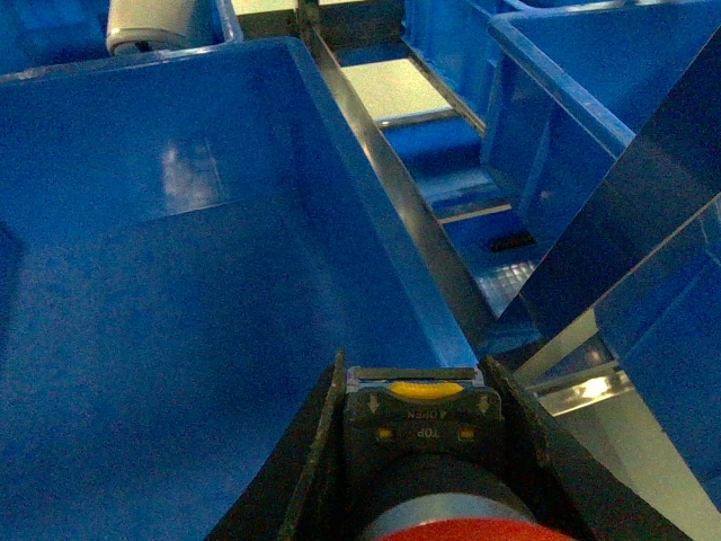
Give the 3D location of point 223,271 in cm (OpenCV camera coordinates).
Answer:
(-15.0, -0.8, 46.3)

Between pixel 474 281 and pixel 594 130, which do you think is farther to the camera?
pixel 474 281

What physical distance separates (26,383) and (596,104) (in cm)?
52.8

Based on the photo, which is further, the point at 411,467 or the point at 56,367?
the point at 56,367

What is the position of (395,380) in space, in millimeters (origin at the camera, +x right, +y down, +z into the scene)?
(5, 21, 95)

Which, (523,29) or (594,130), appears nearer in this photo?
(594,130)

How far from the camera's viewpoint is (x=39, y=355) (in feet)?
1.315

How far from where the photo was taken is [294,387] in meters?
0.384

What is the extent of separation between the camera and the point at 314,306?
436 mm

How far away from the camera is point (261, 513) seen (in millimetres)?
61

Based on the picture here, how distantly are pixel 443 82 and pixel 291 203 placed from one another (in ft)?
1.317

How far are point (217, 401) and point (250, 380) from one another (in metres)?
0.031

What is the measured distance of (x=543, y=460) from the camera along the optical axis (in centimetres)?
6.8

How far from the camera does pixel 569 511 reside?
0.205 feet

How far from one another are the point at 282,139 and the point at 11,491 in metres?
0.383

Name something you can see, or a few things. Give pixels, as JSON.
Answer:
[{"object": "red button", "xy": [473, 530]}]

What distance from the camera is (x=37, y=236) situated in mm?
477

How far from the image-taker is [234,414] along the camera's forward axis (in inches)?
14.56
